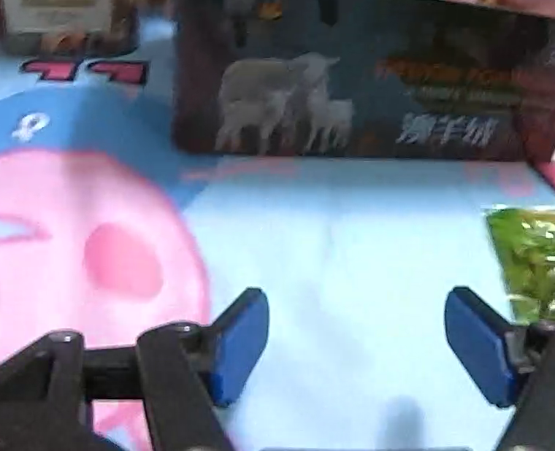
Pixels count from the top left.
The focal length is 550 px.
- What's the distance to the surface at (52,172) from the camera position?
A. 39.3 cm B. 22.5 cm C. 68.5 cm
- B. 22.5 cm
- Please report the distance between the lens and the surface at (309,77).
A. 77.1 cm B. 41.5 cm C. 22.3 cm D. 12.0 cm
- C. 22.3 cm
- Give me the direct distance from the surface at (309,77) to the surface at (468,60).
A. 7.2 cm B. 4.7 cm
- A. 7.2 cm
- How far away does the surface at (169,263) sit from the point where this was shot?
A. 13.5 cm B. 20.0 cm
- B. 20.0 cm
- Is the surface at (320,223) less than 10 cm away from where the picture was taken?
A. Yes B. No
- B. No
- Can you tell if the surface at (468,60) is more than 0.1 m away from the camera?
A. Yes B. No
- A. Yes
